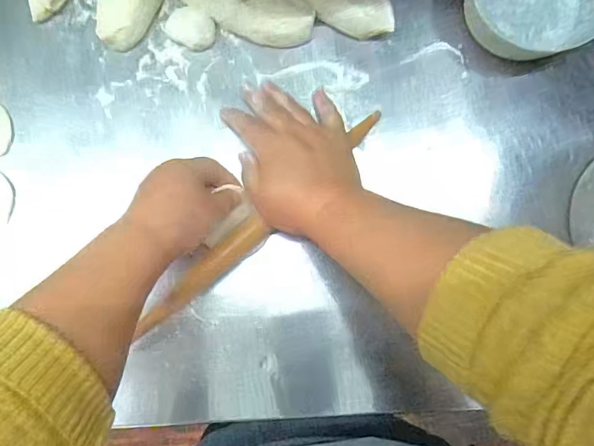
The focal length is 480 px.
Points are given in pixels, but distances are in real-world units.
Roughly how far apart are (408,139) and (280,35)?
14.8 centimetres

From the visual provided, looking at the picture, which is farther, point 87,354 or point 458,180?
point 458,180

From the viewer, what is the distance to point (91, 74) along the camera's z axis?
429mm

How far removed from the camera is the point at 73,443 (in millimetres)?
222

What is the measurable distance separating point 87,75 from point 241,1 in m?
0.160

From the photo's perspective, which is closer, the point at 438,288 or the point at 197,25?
the point at 438,288

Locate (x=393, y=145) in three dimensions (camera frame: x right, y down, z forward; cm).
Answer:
(8.5, -7.1, 44.4)

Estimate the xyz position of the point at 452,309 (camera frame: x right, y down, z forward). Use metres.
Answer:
(0.082, 0.046, 0.271)

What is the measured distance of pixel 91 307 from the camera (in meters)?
0.248

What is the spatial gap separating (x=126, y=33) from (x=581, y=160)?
41.7 cm

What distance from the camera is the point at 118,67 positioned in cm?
43.1

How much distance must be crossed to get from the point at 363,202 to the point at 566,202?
20.0 centimetres

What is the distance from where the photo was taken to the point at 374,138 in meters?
0.440

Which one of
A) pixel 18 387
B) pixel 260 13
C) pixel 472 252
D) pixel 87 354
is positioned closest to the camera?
pixel 18 387

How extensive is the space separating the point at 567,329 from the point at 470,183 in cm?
23.8

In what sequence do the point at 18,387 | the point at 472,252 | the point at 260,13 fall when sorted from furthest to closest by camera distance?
the point at 260,13
the point at 472,252
the point at 18,387

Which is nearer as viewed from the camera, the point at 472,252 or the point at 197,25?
the point at 472,252

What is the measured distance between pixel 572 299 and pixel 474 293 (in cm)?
4.5

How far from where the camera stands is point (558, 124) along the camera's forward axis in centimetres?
44.8

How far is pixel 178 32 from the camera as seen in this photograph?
430 mm

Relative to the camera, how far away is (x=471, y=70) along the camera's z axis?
445 millimetres

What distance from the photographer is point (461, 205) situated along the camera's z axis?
0.444 m

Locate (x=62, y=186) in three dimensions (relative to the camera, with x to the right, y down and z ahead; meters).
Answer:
(-0.223, -0.035, 0.427)
